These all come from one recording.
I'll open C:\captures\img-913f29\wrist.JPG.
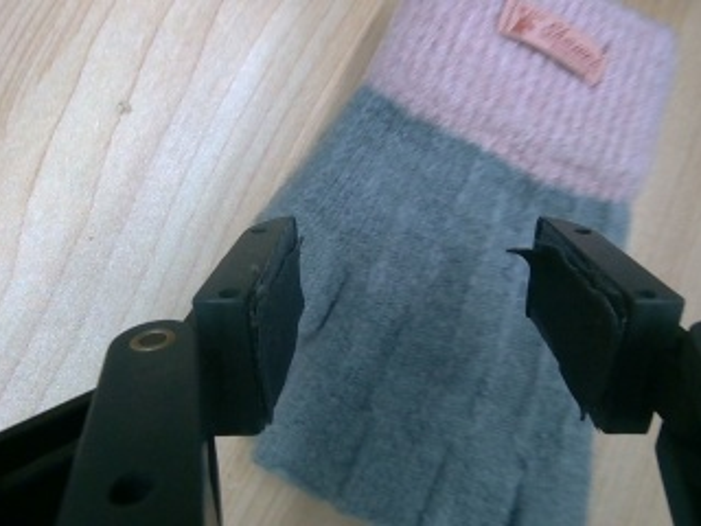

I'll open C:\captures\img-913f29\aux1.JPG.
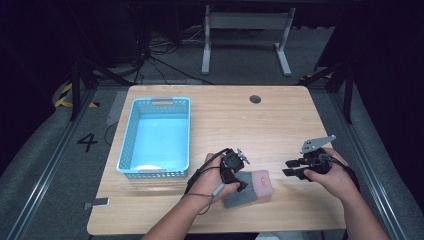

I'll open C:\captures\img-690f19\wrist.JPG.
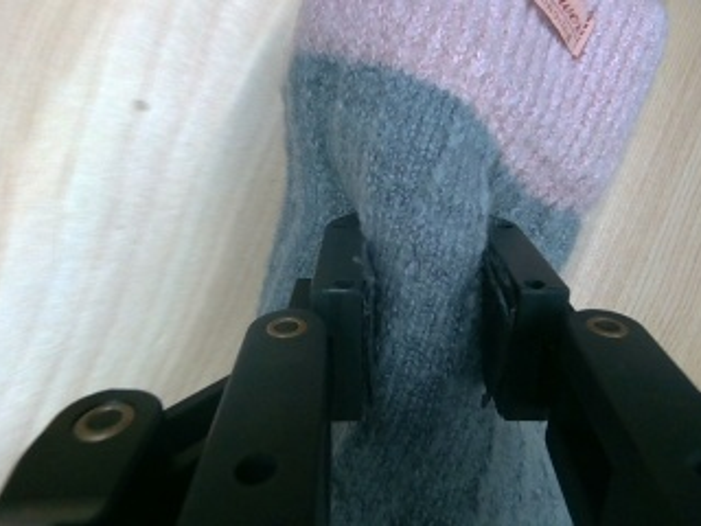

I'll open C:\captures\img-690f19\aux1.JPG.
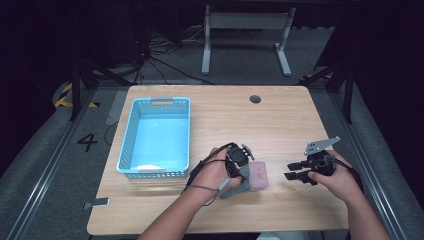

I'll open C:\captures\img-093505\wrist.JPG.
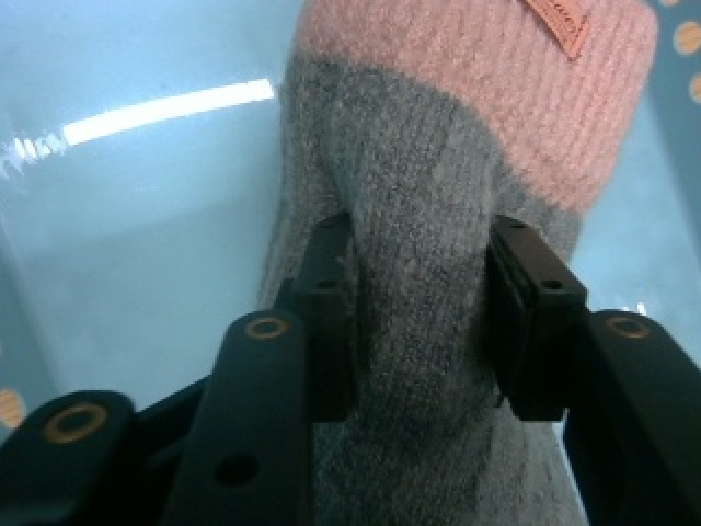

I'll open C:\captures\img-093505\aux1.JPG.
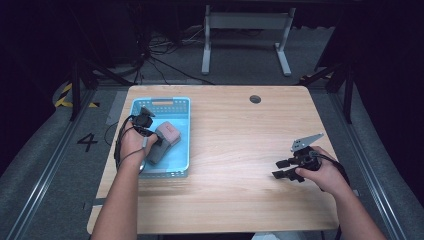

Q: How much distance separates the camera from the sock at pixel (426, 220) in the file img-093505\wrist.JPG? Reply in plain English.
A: The picture puts the sock at pixel (426, 220) in the file img-093505\wrist.JPG at a depth of 8.9cm.
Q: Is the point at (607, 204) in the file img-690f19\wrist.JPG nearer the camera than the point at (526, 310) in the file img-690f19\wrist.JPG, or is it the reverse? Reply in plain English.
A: Measured from the camera, the closer of the point at (607, 204) in the file img-690f19\wrist.JPG and the point at (526, 310) in the file img-690f19\wrist.JPG is the point at (526, 310) in the file img-690f19\wrist.JPG.
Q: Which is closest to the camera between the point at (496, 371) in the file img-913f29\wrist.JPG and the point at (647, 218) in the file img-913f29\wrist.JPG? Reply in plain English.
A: Comparing the point at (496, 371) in the file img-913f29\wrist.JPG and the point at (647, 218) in the file img-913f29\wrist.JPG, the smaller distance from the camera belongs to the point at (496, 371) in the file img-913f29\wrist.JPG.
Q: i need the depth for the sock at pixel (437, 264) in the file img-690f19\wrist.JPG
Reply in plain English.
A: The z-distance from the camera to the sock at pixel (437, 264) in the file img-690f19\wrist.JPG is 8.6cm.
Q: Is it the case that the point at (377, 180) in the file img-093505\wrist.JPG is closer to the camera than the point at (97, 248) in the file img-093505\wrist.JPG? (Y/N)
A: Y
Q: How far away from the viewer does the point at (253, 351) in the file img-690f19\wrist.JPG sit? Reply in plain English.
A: The camera sees the point at (253, 351) in the file img-690f19\wrist.JPG at a depth of 6.8cm.
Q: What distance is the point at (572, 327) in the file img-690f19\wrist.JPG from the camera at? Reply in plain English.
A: From the look of it, the point at (572, 327) in the file img-690f19\wrist.JPG is 7.1cm from the camera.
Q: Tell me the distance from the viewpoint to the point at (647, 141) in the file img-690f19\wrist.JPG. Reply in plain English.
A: The camera depth at the point at (647, 141) in the file img-690f19\wrist.JPG is 16.9cm.
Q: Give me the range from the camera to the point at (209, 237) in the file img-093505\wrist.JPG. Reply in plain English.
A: Along the camera's viewing axis, the point at (209, 237) in the file img-093505\wrist.JPG is 13.4cm out.
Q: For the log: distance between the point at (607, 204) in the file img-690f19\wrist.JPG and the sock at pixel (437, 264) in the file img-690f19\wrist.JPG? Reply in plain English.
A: Between the point at (607, 204) in the file img-690f19\wrist.JPG and the sock at pixel (437, 264) in the file img-690f19\wrist.JPG, the distance is 11.4cm.
